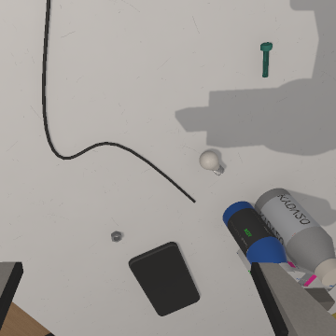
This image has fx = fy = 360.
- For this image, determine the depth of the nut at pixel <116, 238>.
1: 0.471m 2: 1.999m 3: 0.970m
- 1
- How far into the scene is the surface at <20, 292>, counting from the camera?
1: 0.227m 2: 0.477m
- 2
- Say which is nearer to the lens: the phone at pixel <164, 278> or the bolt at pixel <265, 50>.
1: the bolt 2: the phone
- 1
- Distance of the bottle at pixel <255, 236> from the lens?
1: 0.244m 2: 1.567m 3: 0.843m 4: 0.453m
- 4
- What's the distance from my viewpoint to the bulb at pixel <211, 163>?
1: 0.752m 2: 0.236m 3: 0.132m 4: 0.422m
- 4
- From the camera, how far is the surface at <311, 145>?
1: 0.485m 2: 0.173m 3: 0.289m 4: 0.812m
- 1
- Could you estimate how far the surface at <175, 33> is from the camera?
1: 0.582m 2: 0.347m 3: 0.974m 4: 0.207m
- 2
